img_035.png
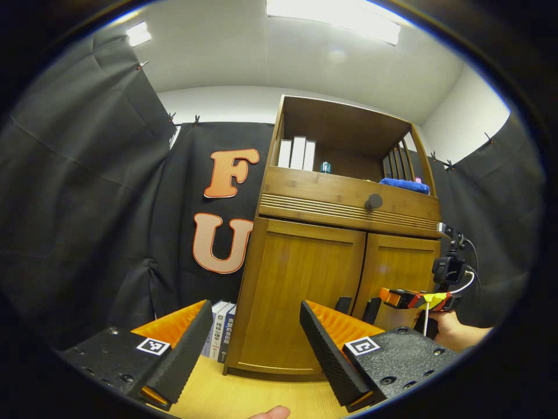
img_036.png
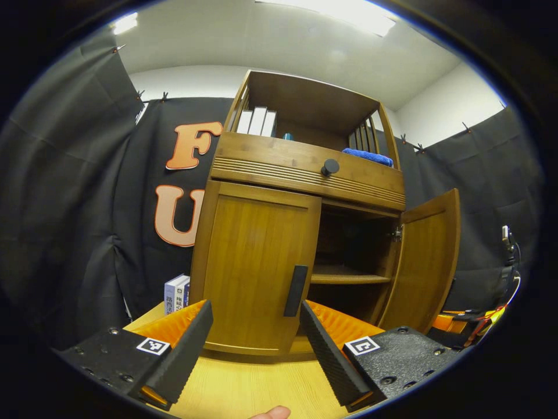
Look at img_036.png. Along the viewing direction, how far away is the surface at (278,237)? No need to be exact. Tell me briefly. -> Close to 429 mm.
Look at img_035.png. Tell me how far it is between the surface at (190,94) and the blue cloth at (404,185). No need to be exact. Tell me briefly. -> 2430 mm
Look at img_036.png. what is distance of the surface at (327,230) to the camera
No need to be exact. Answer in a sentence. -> I'd estimate 813 mm.
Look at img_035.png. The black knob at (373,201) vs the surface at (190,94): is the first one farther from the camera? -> no
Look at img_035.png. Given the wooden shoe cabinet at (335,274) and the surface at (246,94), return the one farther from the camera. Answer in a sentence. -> I think the surface at (246,94).
